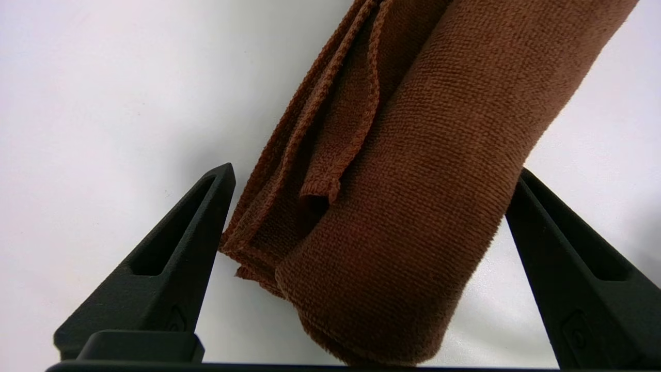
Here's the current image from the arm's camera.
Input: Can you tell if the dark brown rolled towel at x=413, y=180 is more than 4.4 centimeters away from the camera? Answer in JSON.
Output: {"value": true}
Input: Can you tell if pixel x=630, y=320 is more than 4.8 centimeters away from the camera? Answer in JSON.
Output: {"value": true}
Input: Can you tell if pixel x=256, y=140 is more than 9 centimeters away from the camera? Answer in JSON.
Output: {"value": true}
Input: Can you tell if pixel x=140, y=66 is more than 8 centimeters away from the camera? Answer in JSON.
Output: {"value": true}
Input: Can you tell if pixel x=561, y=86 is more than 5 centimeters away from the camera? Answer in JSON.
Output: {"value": true}
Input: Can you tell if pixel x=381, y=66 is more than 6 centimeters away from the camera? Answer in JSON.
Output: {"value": true}
